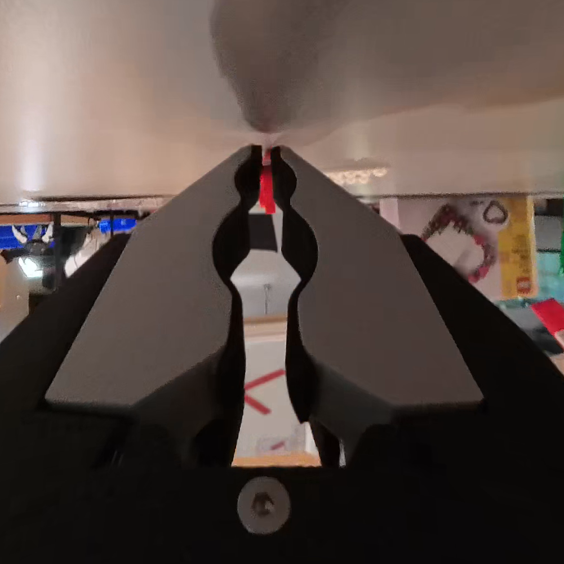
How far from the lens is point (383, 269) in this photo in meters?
0.089

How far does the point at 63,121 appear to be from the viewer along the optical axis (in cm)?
11.9

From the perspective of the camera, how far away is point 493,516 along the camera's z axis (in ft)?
0.185

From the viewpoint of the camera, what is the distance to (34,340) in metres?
0.076

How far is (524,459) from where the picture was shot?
6.5 cm

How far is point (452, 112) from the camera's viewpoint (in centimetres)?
13.0

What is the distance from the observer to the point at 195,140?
0.155 meters

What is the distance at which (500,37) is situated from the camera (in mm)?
74
